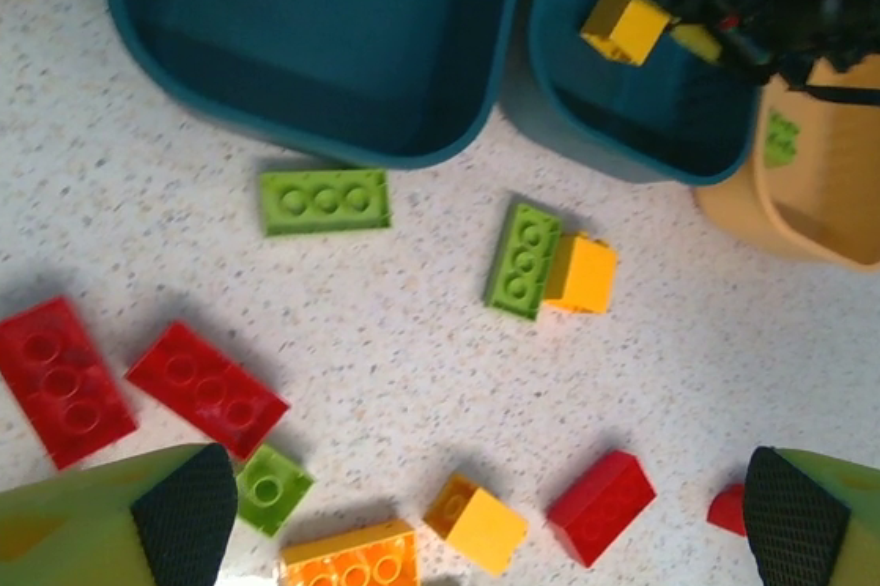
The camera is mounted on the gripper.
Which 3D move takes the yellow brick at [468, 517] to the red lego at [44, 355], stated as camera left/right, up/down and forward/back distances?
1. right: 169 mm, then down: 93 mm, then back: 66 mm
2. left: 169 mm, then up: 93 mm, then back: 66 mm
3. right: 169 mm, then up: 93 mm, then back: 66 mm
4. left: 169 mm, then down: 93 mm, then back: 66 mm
2

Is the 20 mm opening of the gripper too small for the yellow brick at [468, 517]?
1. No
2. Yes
2

